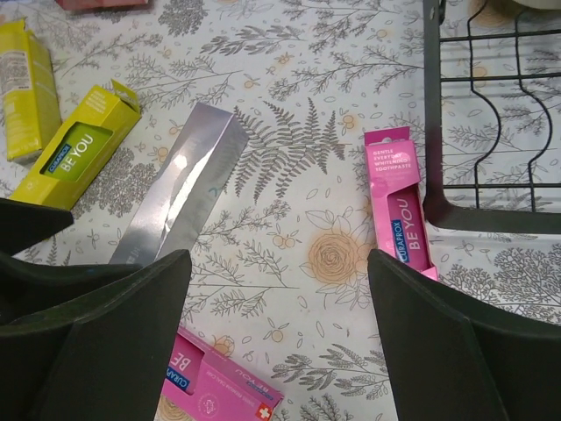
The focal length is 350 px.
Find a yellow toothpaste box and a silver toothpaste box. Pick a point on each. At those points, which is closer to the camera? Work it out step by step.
Yellow toothpaste box: pixel (30, 101), depth ~ 34.6 cm
Silver toothpaste box: pixel (173, 210), depth ~ 27.3 cm
Comparison: 27.3 < 34.6
Closer: silver toothpaste box
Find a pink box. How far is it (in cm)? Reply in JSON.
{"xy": [392, 164], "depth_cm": 25.5}
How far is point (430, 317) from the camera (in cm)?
8.8
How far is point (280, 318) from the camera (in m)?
0.276
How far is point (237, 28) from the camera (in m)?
0.359
